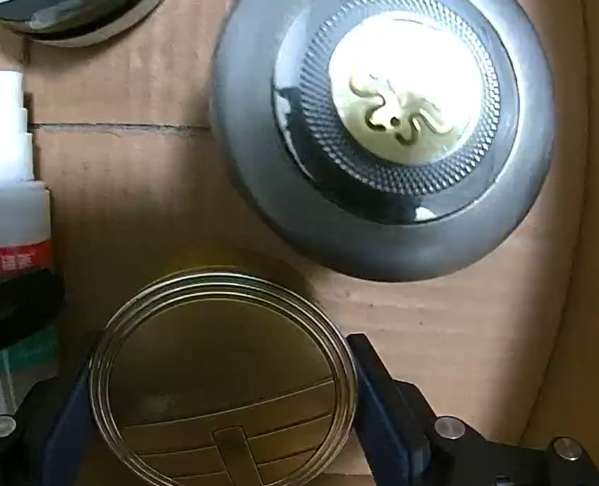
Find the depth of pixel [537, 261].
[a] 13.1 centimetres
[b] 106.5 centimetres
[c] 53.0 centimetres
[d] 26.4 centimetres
a

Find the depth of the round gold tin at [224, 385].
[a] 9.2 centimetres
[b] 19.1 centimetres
a

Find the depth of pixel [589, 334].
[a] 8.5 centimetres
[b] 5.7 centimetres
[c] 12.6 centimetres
c

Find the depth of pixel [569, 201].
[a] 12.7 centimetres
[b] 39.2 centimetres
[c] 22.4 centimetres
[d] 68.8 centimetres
a

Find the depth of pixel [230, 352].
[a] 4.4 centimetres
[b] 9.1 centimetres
b

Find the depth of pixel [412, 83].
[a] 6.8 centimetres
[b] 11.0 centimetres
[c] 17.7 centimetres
a

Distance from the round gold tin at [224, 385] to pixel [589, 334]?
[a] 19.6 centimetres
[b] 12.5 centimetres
b

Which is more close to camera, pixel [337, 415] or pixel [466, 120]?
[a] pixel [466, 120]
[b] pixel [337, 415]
a

